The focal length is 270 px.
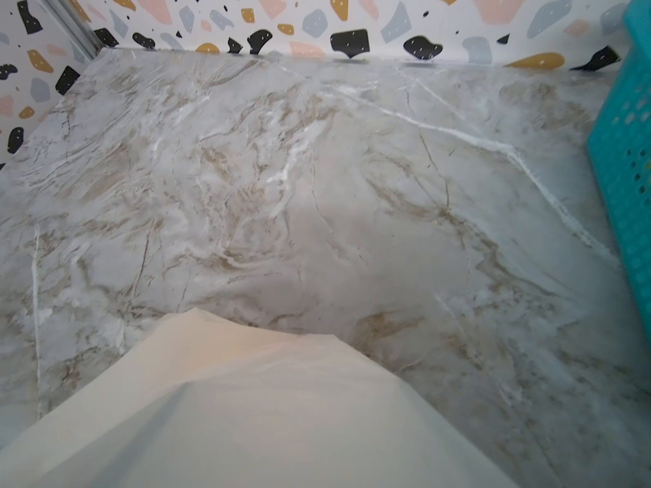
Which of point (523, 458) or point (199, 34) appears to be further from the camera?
point (199, 34)

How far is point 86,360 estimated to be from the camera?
0.251 meters

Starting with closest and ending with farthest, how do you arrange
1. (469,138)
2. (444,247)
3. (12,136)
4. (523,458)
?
1. (523,458)
2. (444,247)
3. (469,138)
4. (12,136)

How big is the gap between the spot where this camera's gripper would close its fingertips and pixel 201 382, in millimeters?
174

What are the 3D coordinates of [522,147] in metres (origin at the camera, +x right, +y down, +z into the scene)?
(0.201, -0.094, 0.308)

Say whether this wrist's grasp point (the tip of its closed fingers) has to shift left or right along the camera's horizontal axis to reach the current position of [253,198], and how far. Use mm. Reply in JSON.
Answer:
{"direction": "left", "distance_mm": 74}

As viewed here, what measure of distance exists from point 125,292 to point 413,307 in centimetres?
29.7

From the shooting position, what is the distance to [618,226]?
256mm

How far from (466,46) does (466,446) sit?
0.419m

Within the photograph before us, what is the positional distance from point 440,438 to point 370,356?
67 millimetres

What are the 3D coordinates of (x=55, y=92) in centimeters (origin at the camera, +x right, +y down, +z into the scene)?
(-52.7, -27.7, 47.2)

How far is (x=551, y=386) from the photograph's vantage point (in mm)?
222

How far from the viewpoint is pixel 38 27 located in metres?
0.427

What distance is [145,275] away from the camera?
0.929ft

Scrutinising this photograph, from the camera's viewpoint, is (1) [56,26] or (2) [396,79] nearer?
(2) [396,79]

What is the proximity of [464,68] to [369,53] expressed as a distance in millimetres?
132

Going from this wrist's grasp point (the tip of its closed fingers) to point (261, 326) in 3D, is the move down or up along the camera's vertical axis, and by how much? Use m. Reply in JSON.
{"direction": "down", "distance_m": 0.023}

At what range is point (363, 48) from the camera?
40.8 centimetres

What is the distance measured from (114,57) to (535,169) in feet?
2.219

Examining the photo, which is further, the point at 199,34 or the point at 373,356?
the point at 199,34

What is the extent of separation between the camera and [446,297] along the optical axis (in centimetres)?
25.3

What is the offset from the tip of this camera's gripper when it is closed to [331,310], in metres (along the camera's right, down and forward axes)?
(0.016, 0.008, 0.161)

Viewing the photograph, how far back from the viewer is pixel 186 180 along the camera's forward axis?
33.2 centimetres

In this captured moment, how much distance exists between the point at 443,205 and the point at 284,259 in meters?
0.168

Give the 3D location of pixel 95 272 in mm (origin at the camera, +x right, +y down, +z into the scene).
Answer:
(-268, 32, 289)

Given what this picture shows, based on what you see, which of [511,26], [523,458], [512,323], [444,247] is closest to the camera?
[523,458]

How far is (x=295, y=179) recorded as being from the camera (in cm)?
31.7
